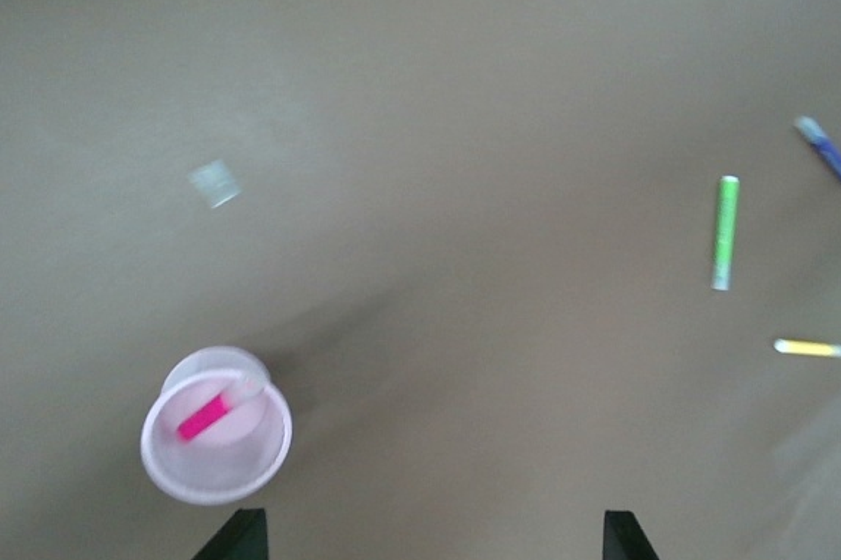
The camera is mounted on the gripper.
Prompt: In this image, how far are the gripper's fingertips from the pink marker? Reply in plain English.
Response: The gap from the gripper tips to the pink marker is around 313 mm.

